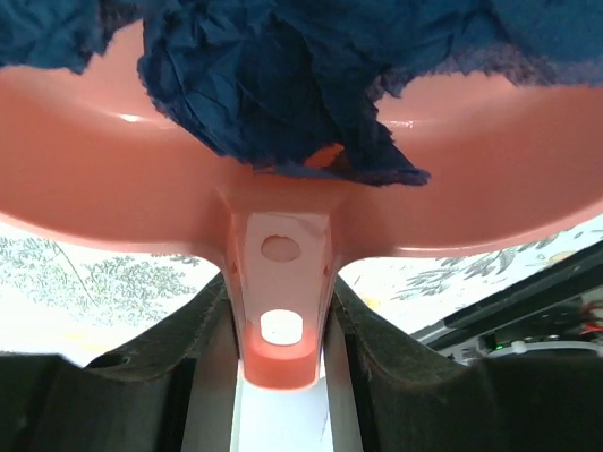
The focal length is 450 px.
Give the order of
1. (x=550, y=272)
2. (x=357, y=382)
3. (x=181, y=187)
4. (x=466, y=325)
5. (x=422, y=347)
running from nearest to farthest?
1. (x=357, y=382)
2. (x=422, y=347)
3. (x=181, y=187)
4. (x=550, y=272)
5. (x=466, y=325)

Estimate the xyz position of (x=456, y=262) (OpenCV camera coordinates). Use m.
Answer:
(0.066, 0.015, 0.192)

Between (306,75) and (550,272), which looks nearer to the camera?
(306,75)

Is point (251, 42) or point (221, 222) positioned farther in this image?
point (221, 222)

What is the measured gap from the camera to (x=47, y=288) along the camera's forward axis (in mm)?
227

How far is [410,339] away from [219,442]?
0.04 m

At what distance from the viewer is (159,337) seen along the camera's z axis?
3.42 inches

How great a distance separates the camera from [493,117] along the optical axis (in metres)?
0.11

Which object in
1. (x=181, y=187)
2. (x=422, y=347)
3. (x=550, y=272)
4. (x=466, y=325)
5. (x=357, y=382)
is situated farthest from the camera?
(x=466, y=325)

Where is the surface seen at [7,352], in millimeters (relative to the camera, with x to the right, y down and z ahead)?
(-264, 114, 387)

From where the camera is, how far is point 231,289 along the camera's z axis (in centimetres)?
10.8

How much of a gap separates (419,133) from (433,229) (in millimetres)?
29

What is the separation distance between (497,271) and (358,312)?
0.401 feet

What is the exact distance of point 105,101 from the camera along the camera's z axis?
0.361ft

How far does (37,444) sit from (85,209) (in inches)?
2.98

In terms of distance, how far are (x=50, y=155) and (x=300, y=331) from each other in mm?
76

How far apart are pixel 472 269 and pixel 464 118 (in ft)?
0.34

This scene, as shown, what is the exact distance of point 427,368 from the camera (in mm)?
70

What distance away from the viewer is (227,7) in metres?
0.06

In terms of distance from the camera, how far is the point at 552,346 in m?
0.26

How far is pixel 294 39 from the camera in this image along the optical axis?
0.07 meters

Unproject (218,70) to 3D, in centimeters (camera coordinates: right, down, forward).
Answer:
(-1.3, -2.5, 7.1)

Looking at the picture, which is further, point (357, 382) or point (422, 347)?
point (422, 347)
